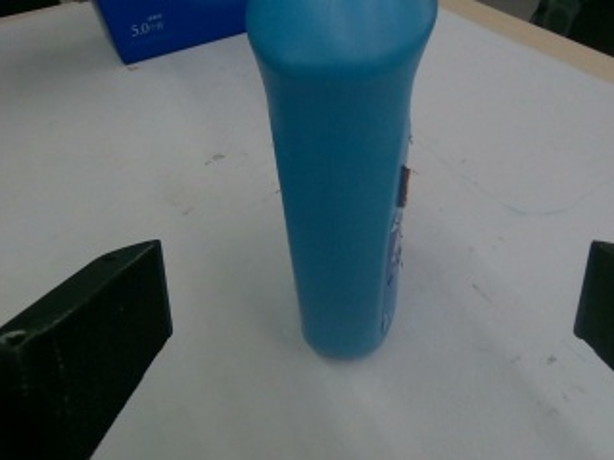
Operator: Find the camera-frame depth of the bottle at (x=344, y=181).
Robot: approximately 12.2 cm
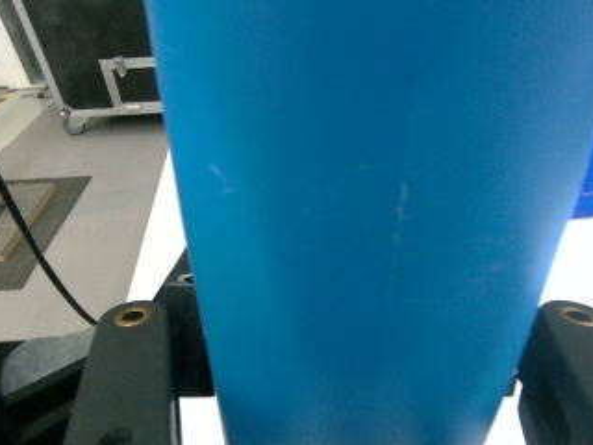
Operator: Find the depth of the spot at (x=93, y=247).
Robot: approximately 136.7 cm
